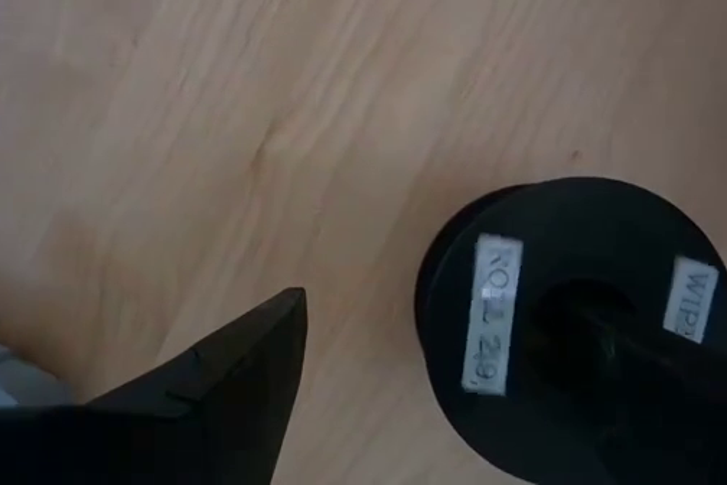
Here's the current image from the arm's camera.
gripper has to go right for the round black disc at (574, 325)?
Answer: yes
